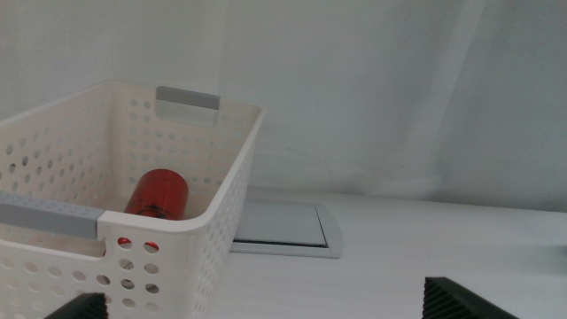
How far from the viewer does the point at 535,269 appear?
45.3 centimetres

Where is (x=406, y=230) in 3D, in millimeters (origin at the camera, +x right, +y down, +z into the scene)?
(145, 81, 493)

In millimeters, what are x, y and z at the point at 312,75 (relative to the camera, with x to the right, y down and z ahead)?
(31, -113, 510)

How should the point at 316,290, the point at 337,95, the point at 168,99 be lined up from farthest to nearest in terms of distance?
1. the point at 337,95
2. the point at 168,99
3. the point at 316,290

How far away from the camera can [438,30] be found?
19.56 inches

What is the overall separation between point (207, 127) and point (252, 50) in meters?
0.112

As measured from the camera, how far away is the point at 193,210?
488 millimetres

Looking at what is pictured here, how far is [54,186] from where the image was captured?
0.368 m

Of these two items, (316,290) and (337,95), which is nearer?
(316,290)

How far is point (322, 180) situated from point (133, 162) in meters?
0.264

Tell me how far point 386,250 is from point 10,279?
35.2 centimetres

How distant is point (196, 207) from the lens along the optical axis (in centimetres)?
48.8

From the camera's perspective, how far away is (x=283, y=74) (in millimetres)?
505

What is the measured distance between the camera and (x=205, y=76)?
1.625 ft

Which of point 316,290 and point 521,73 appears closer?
point 316,290

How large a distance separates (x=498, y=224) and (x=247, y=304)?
358 millimetres

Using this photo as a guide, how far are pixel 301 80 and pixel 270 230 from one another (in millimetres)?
195

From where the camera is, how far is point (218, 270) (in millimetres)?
351

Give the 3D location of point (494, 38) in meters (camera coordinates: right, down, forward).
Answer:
(0.262, -0.160, 0.511)

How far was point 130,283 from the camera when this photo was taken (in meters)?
0.250

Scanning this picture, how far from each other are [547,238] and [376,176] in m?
0.229

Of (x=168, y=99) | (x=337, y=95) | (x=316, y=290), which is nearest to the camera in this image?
(x=316, y=290)

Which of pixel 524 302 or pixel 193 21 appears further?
pixel 193 21
